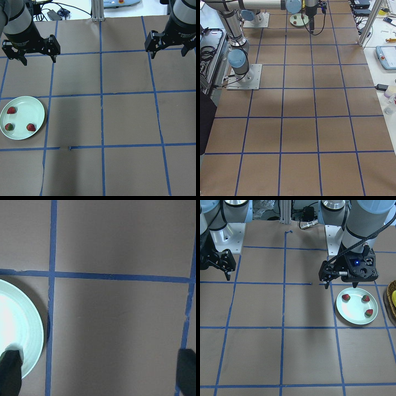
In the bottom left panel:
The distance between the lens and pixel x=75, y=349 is 46.5cm.
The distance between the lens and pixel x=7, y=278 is 43.2cm.
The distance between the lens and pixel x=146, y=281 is 45.0cm.
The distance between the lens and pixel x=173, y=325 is 46.9cm.
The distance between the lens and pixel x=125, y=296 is 45.3cm.
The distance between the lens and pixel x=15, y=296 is 42.4cm.
